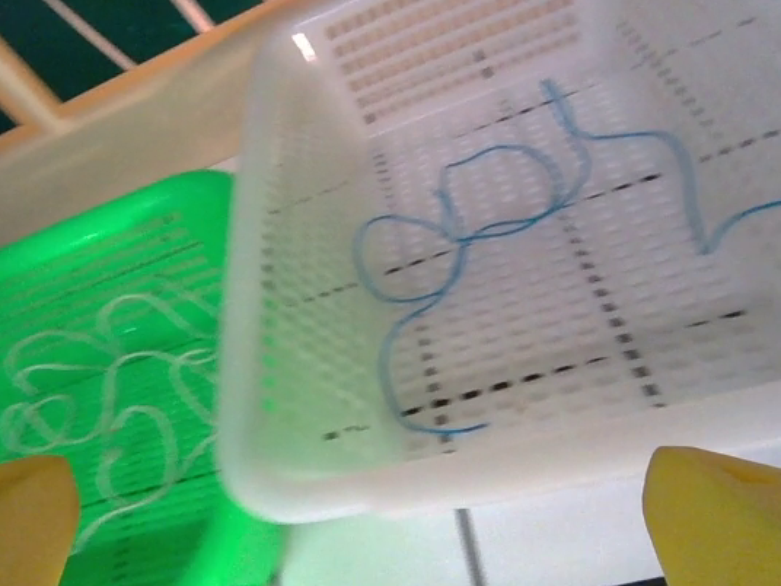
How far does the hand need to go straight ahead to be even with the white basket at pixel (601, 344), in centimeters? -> Looks like 17.1 centimeters.
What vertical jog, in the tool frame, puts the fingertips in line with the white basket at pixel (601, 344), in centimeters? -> It's 8.7 centimeters down.
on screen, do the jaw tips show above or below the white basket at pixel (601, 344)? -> The jaw tips appear below the white basket at pixel (601, 344) in the photo.
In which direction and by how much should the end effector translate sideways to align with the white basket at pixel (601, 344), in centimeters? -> Should be 12.5 centimeters right.
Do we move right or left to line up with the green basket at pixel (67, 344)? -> Left, that's it.
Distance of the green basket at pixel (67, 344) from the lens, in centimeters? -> Approximately 43.5 centimeters.
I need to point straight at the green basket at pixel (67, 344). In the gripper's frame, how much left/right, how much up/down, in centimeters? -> Move 21.3 centimeters left and 17.1 centimeters down.
